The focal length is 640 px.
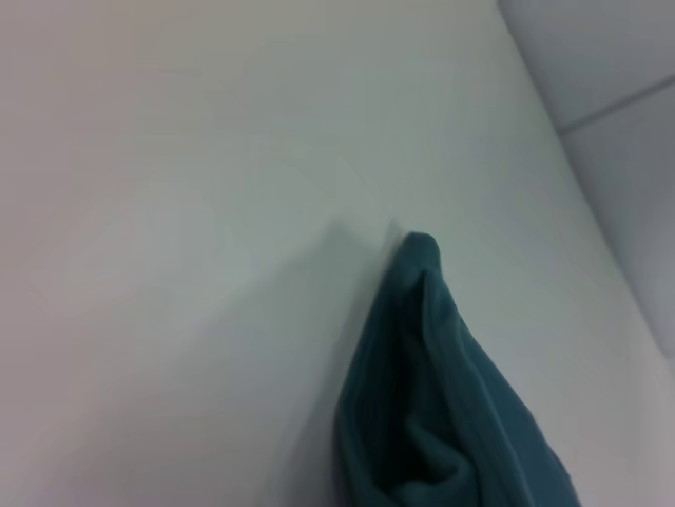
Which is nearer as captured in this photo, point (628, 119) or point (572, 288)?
point (572, 288)

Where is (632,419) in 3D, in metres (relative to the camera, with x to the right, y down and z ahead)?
(0.288, 0.154, 0.619)

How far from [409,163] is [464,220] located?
66 mm

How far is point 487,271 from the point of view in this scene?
16.85 inches

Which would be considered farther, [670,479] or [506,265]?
[670,479]

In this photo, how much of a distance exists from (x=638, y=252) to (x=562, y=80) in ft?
0.889

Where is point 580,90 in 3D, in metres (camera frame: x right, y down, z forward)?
(0.342, -0.230, 0.885)

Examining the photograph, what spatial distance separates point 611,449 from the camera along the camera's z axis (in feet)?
1.689

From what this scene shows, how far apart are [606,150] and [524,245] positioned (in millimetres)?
445

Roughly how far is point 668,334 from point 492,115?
1.874 feet

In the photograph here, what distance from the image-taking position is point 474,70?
614mm

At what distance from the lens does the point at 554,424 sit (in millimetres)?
425

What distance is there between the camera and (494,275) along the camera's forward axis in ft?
1.433

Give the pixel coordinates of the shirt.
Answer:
(443, 391)

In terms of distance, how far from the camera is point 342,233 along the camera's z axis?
28.8cm

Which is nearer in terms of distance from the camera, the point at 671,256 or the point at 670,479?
the point at 670,479

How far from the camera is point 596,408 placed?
524mm

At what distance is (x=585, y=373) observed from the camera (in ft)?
1.770

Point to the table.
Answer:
[190, 264]
